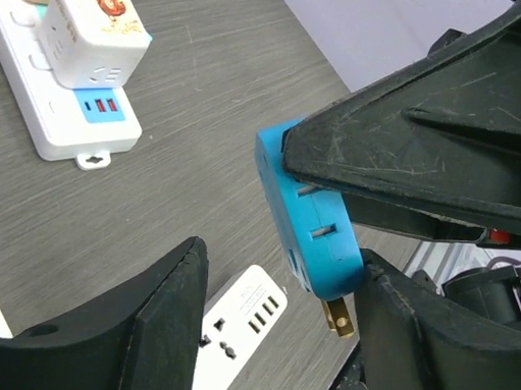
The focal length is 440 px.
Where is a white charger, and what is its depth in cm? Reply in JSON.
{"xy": [95, 38], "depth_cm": 31.0}
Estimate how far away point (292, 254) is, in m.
0.135
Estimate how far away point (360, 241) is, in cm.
54.3
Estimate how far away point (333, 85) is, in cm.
67.0
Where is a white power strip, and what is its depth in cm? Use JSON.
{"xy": [83, 122], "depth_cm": 34.0}
